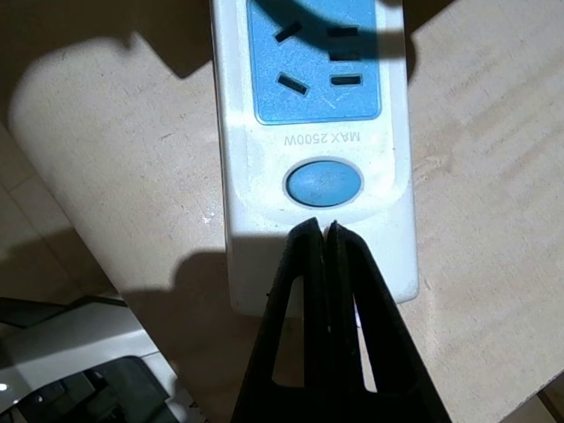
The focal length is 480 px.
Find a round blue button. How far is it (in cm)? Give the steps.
Position in the image: (323, 183)
Edges: (286, 183), (360, 183)
Size in pixels = 360 - 286 = 74 px
Real size ≈ 2.0 cm
Distance = focal length × real size / size in pixels = 480 × 2.0 / 74 = 13.0 cm
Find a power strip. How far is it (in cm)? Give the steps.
Position in the image: (310, 41)
Edges: (221, 152), (409, 141)
Size in pixels = √((409 - 221)² + (152 - 141)²) = 188 px
Real size ≈ 5.1 cm
Distance = focal length × real size / size in pixels = 480 × 5.1 / 188 = 13.0 cm
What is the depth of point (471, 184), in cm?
17.7
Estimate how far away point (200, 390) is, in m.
0.162
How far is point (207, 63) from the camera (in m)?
0.165
